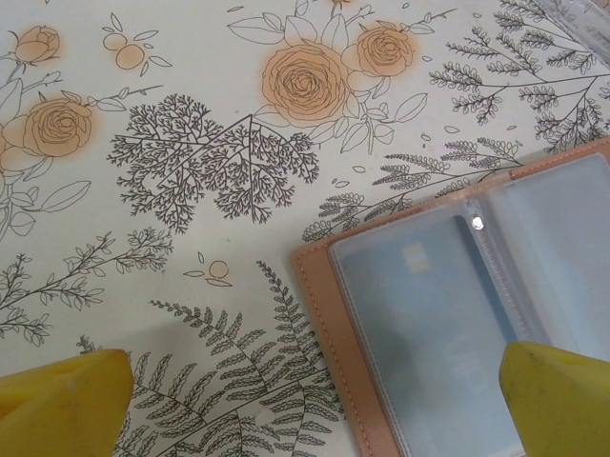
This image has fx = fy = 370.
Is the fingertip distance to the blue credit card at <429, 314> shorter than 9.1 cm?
yes
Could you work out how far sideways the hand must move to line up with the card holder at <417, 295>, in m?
The left-right offset of the card holder at <417, 295> with respect to the end effector is 0.040 m right.
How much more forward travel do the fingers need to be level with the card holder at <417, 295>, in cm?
The axial distance from the jaws to the card holder at <417, 295> is 4.8 cm.
